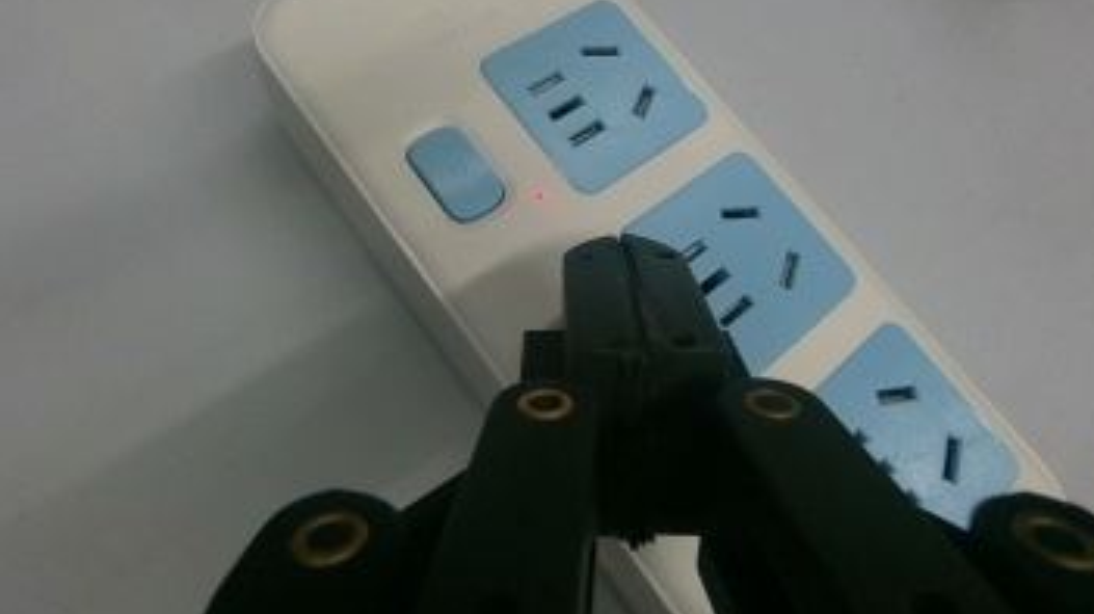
object length the blue switch located at [465, 185]:
1.8 cm
the blue switch located at [465, 185] width estimate:
1.1 cm
lens-to-blue switch located at [465, 185] distance:
11.9 cm
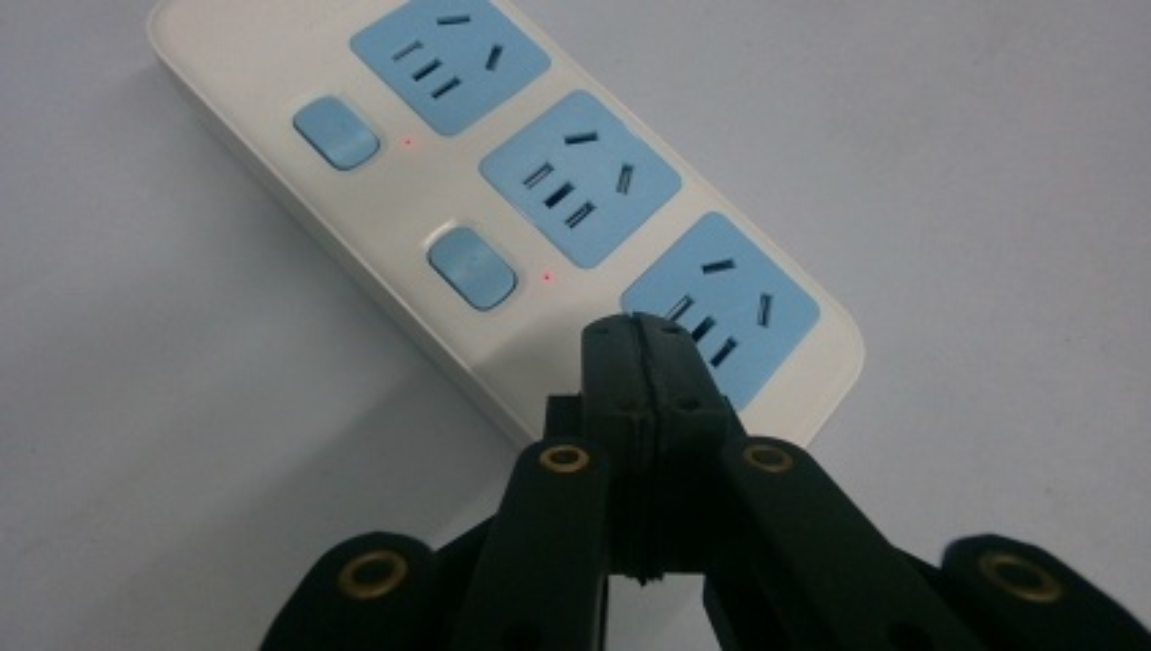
lens-to-power strip located at [517, 218] distance:
12.6 cm
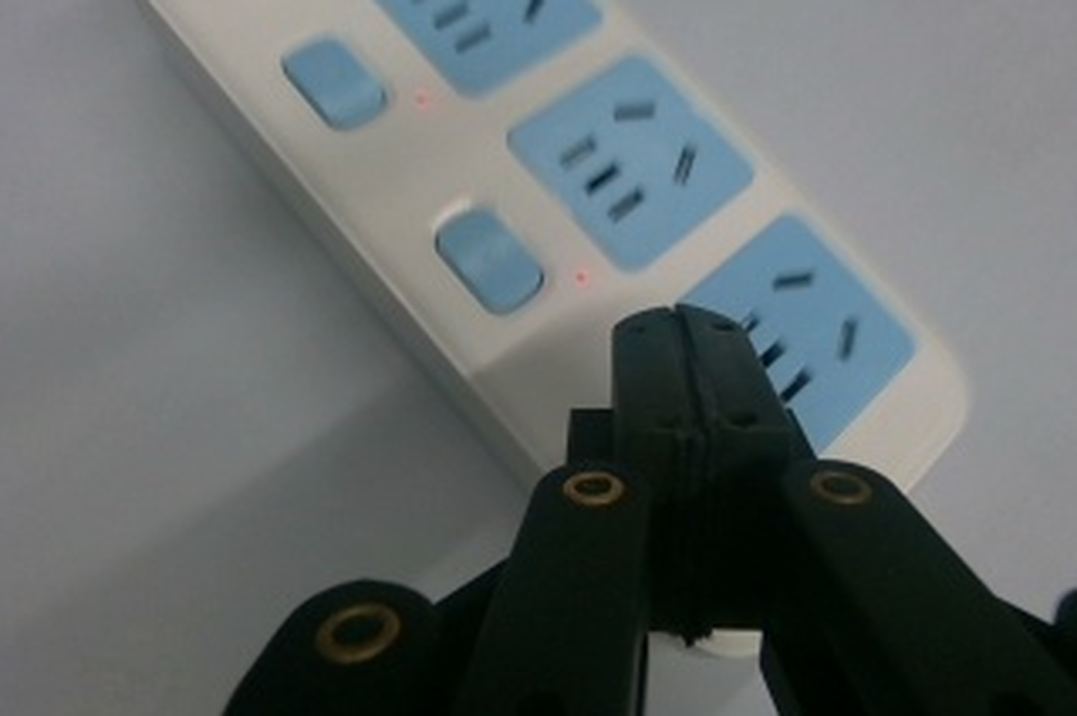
lens-to-blue switch located at [487, 258] distance:
12.1 cm
